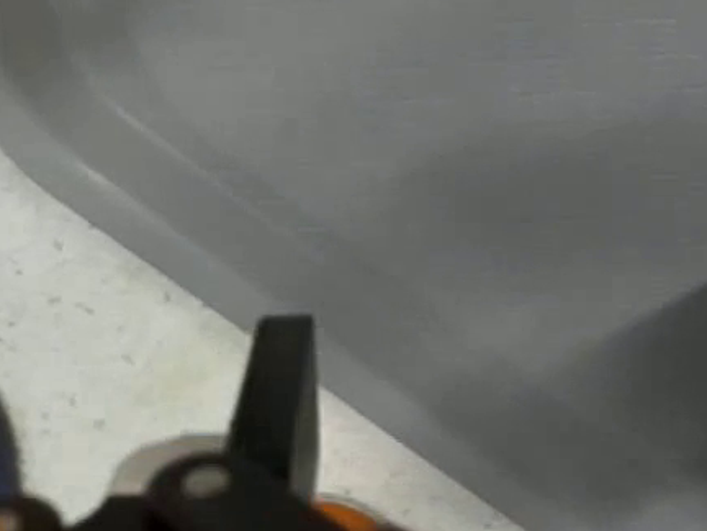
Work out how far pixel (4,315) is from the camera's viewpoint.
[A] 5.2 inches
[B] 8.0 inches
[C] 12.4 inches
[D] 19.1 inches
C
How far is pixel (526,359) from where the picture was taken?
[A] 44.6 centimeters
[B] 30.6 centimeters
B
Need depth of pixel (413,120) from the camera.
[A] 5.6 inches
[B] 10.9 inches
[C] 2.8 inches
B
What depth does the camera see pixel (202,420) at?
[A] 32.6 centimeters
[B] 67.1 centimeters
A
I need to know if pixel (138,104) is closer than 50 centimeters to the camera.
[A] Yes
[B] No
A
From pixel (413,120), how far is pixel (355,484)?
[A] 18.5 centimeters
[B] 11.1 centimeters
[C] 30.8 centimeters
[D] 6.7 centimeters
B
